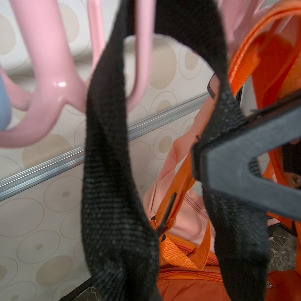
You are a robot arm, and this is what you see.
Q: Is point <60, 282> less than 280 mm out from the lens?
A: No
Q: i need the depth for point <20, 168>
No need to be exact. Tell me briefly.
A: 326 mm.
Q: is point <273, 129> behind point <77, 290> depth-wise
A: No
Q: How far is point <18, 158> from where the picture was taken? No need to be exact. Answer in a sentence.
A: Its depth is about 318 mm.
